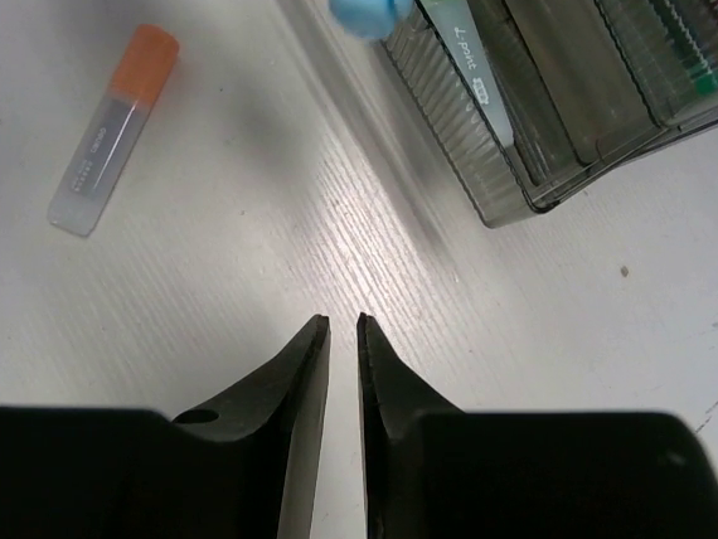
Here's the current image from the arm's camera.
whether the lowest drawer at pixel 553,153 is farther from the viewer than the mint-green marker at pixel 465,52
yes

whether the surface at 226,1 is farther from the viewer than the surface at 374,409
yes

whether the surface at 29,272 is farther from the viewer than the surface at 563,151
no

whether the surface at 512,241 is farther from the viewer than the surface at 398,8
yes

